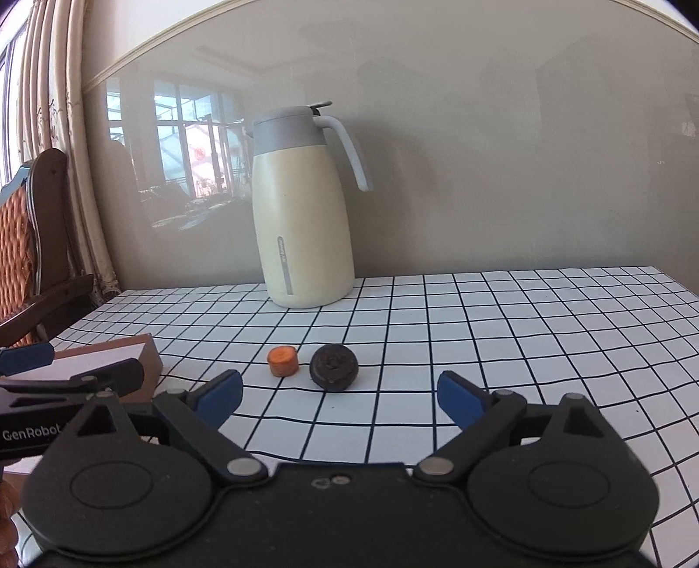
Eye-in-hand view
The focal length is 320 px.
Can you tell how far the checked tabletop at x=503, y=332 is from the camera?
12.6 in

What depth does the camera see the carrot stub at x=283, y=361 at?
11.6 in

Point x=505, y=397 to the carrot stub at x=283, y=361, how far?
9.2 in

Determine whether the dark round fruit at x=334, y=367 or the jug at x=304, y=210 is closer to the camera.
The dark round fruit

Camera-to-point x=515, y=332 range?
12.5 in

Depth estimate for point x=409, y=108, please.
17.2 in

Tell me the distance between the camera and point x=102, y=158.
22.3 in

